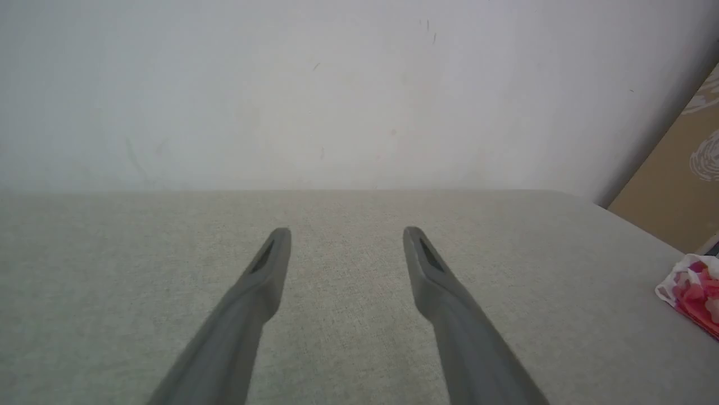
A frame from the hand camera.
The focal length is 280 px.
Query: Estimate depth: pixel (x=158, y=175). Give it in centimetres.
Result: 38.6
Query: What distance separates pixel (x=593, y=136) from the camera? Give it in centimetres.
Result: 75.7
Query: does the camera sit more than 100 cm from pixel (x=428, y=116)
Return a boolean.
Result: False
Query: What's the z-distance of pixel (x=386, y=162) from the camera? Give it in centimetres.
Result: 52.7
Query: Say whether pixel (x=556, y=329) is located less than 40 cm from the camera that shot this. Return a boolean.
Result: True
